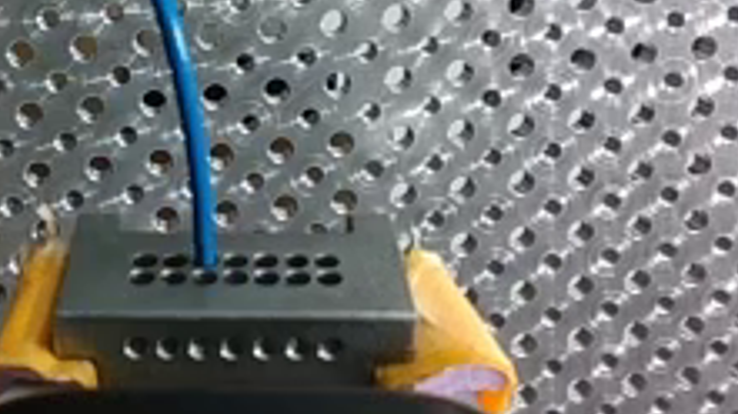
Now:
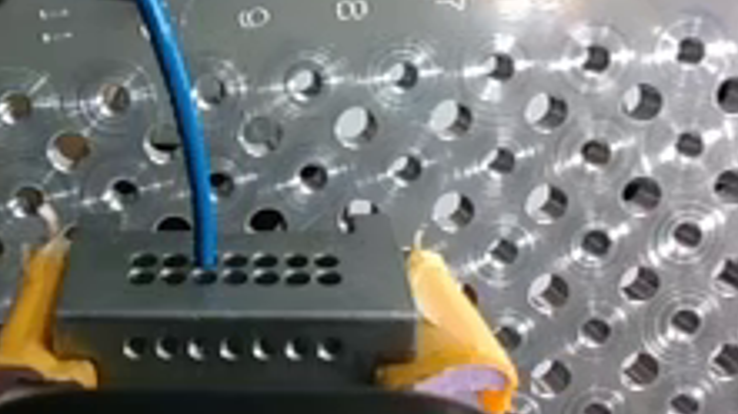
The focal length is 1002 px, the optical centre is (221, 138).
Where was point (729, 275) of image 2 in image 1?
[584, 120]
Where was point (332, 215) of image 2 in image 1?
[319, 82]
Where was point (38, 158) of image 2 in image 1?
[127, 46]
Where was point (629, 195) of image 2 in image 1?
[516, 66]
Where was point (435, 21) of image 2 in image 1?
out of view
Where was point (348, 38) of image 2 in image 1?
out of view
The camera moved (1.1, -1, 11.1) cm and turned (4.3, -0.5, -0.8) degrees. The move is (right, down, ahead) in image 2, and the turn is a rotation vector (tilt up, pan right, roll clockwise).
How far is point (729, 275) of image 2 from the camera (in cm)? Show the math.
Match in image 1: (584, 120)
Lens distortion: small
Without the rotation = (584, 120) rotated by (-4.3, 0.5, 0.8) degrees = (594, 200)
Parallax in x = 594 - 729 = -135 px
Pixels from centre = 594 - 221 = 373 px
Depth = (focal length * move right - pixels from centre * move ahead) / parallax = (1002 * 1.1 - 373 * 11.1) / (-135) = (1102.2 - 4140.3) / (-135) = -3038.1 / (-135) = 22.5 cm
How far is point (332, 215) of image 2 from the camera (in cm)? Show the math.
Match in image 1: (319, 82)
Lens distortion: small
Without the rotation = (319, 82) rotated by (-4.3, 0.5, 0.8) degrees = (328, 159)
Parallax in y = 159 - 215 = -56 px
Pixels from centre = 159 - 138 = 21 px
Depth = (focal length * move down - pixels from centre * move ahead) / parallax = (1002 * (-1) - 21 * 11.1) / (-56) = (-1002 - 233.1) / (-56) = -1235.1 / (-56) = 22.1 cm
